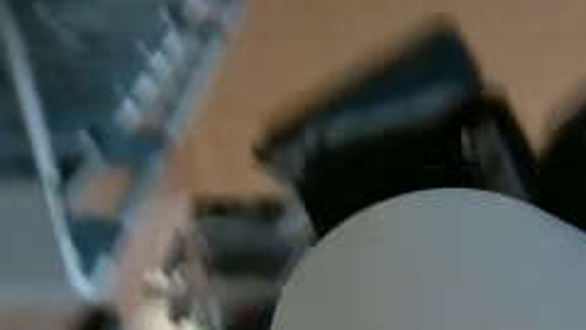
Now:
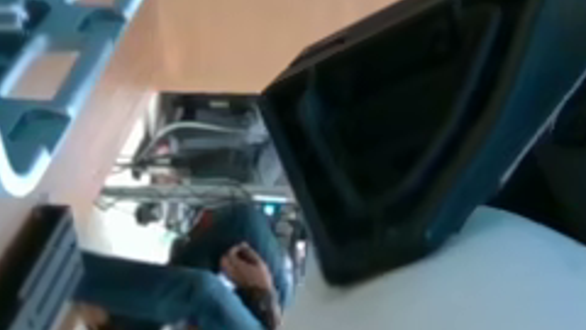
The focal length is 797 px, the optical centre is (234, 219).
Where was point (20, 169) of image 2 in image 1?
[86, 273]
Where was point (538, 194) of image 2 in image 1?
hidden
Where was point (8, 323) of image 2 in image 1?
out of view
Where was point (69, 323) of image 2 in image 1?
out of view
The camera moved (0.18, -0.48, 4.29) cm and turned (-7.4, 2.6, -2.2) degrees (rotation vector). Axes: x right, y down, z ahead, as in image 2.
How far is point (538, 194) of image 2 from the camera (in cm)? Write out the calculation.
In image 1: hidden, so can't triangulate
Depth by eye: about 16.6 cm
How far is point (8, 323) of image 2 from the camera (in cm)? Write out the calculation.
In image 1: out of view, so can't triangulate
Depth by eye: about 48.5 cm
